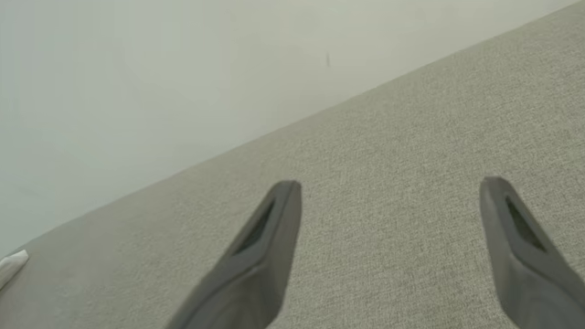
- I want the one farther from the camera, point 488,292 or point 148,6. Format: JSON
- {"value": "point 148,6"}
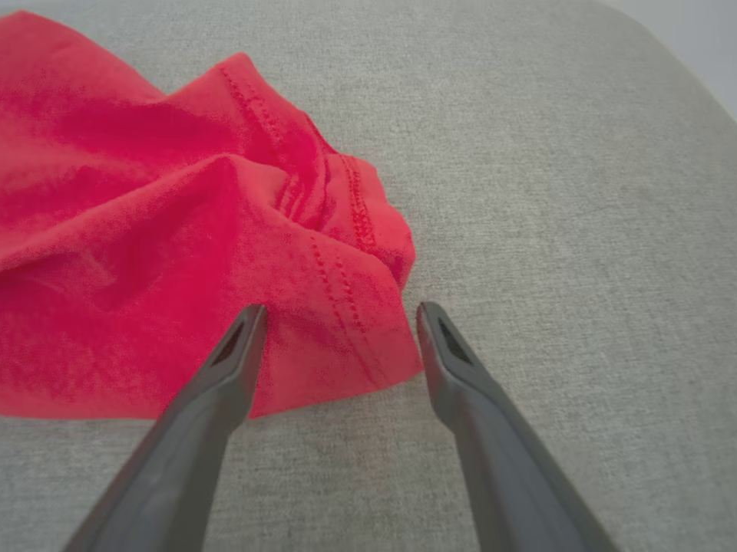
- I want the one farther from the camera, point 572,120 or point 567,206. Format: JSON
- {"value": "point 572,120"}
